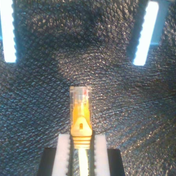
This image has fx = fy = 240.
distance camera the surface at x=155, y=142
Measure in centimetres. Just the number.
44.5

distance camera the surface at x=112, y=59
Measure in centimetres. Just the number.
44.6

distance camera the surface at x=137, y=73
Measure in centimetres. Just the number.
45.1

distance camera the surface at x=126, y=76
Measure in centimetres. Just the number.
44.9

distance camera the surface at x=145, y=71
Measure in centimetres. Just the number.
45.2

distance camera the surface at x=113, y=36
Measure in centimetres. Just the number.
44.5

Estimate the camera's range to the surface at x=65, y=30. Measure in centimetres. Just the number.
43.6

